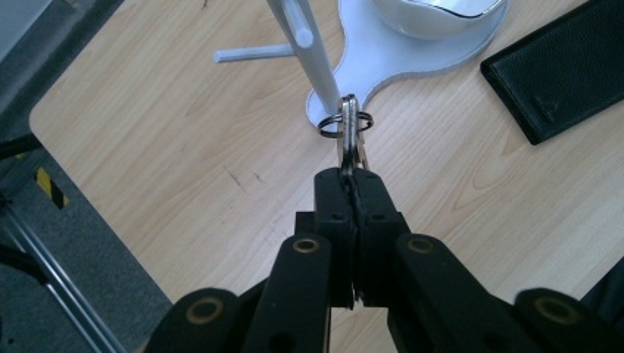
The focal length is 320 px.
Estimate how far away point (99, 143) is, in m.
0.394
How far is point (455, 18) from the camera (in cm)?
24.9
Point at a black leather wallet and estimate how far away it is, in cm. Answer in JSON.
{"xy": [554, 75], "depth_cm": 28.8}
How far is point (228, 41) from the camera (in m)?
0.374
